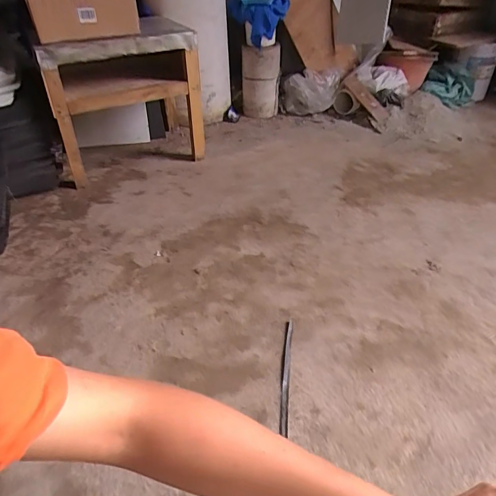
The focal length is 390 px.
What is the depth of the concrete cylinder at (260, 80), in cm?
151.8
